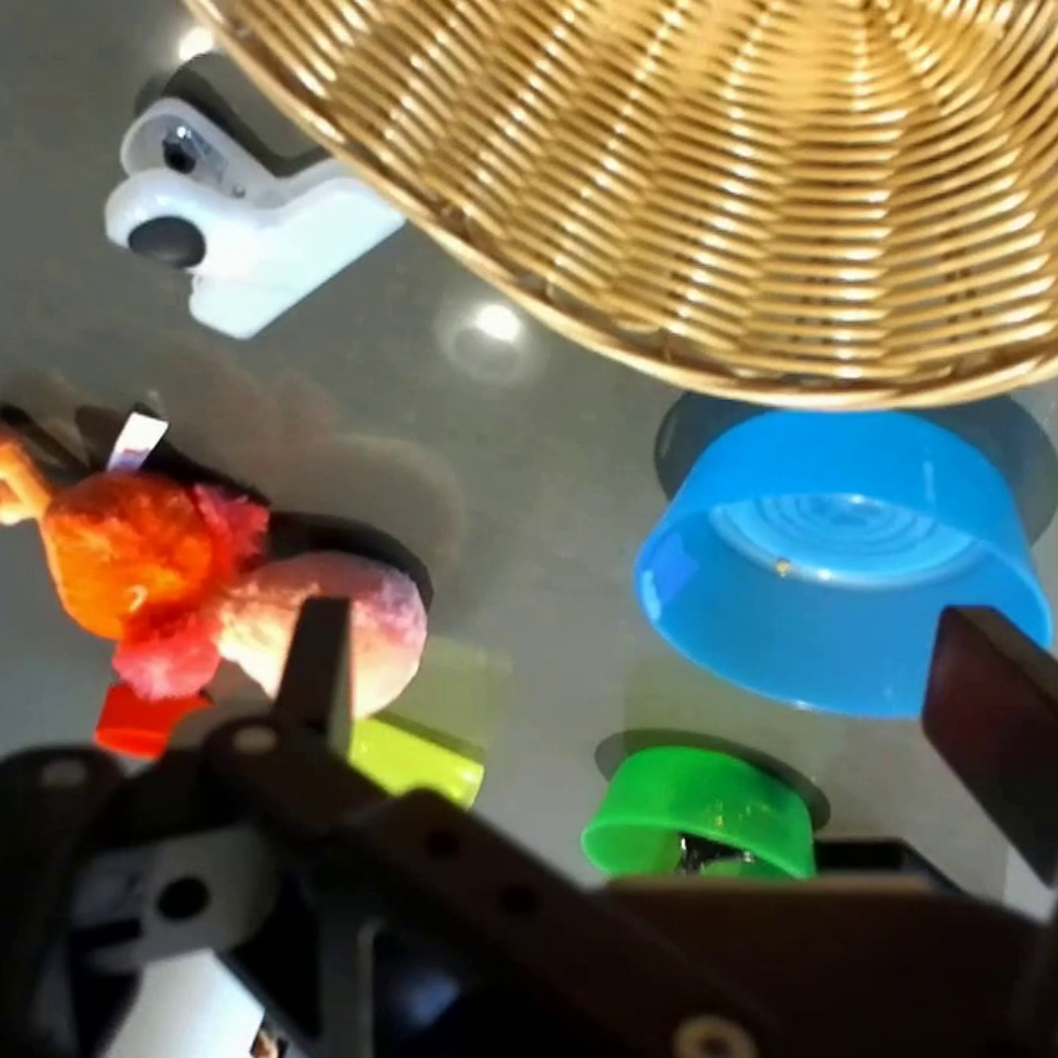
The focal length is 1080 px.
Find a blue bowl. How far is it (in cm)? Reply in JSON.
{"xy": [841, 523], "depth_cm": 36.1}
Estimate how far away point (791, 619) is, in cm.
38.4
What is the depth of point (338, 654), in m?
0.136
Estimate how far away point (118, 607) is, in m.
0.455
